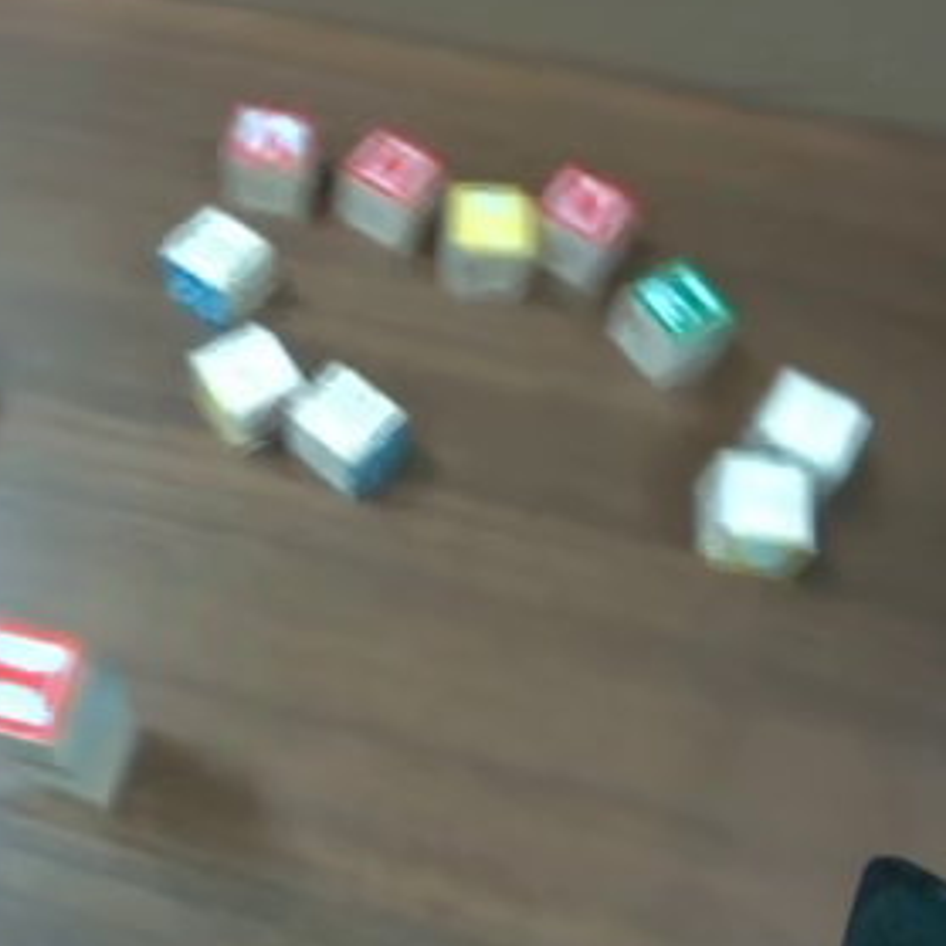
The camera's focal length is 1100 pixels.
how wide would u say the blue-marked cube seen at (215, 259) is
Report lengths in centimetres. ~4.4 centimetres.
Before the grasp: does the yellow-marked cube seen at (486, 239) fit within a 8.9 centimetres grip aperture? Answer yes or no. Yes.
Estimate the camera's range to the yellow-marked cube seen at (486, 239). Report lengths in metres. ~0.438 metres.
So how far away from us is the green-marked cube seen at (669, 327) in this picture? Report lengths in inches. ~16.6 inches.
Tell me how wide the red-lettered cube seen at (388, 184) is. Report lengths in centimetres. ~4.2 centimetres.
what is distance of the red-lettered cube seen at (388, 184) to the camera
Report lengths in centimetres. ~45.0 centimetres.
